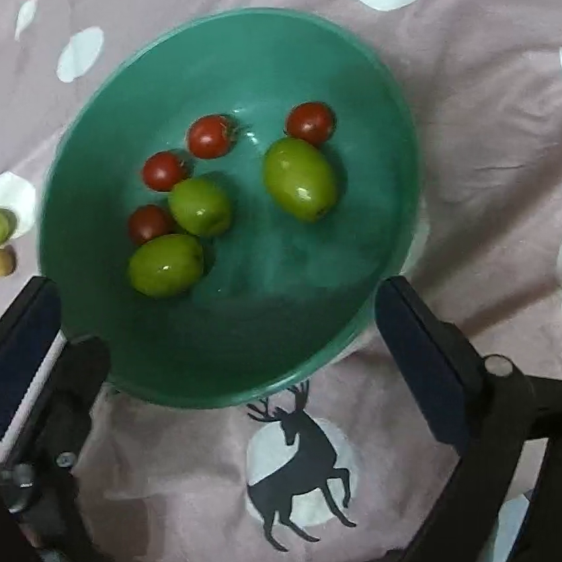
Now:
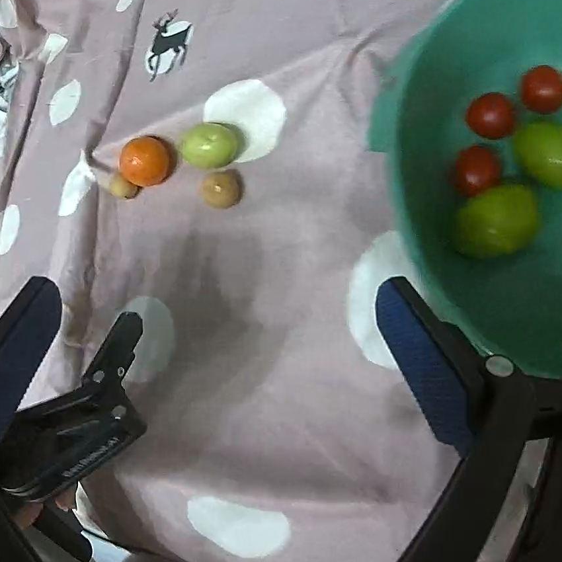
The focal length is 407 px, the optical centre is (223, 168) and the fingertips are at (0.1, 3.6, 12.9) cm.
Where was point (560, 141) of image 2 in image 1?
[198, 191]
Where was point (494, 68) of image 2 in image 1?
[170, 125]
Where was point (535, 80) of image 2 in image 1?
[198, 131]
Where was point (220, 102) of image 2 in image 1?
out of view
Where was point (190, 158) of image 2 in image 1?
out of view
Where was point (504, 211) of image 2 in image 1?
[155, 259]
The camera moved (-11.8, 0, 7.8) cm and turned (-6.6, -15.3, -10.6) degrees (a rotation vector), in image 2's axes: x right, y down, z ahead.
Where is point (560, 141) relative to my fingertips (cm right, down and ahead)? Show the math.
Same point in image 1: (198, 191)
Lens distortion: too large to triangulate
Estimated depth ≈ 15.2 cm
Right of the camera ≈ 17.0 cm
Down from the camera ≈ -1.4 cm
Offset = (right, down, depth) − fingertips = (17.0, -1.4, 15.2) − (0.1, 3.6, 12.9) = (16.9, -5.0, 2.3) cm
Would the fingertips close on that exact spot? no
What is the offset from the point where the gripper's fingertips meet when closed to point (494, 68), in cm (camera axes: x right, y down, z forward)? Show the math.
Same point in image 1: (170, 125)
Lens distortion: too large to triangulate
Estimated depth ≈ 19.4 cm
Right of the camera ≈ 15.9 cm
Down from the camera ≈ -5.9 cm
Offset = (right, down, depth) − fingertips = (15.9, -5.9, 19.4) − (0.1, 3.6, 12.9) = (15.8, -9.5, 6.5) cm
Would the fingertips close on that exact spot? no
